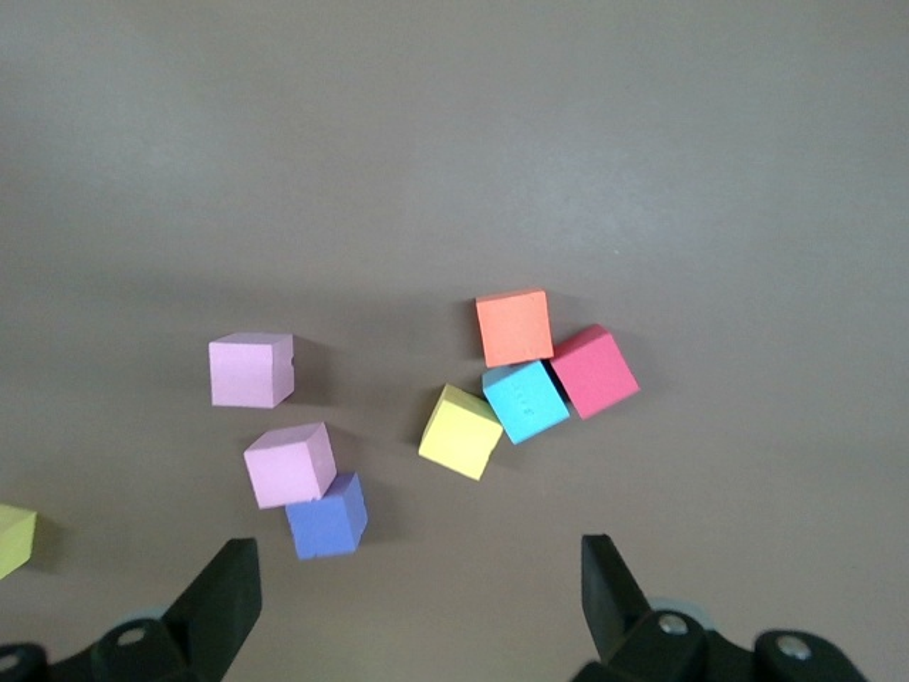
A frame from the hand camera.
To place the blue block @ (521,394) at the pink block @ (291,469), which direction across the image would it travel, left or right? left
Picture the camera frozen in place: which way must the pink matte foam cube @ (250,365) move to reach the horizontal centre of the image? right
To reach the pink matte foam cube @ (250,365), which vertical direction in the picture must the pink block @ (291,469) travel? up
Does the width of the blue block @ (521,394) fall short of 0.99 in? Return a boolean. False
Compared with 5 in, is the pink block @ (291,469) narrower? Return a boolean. True
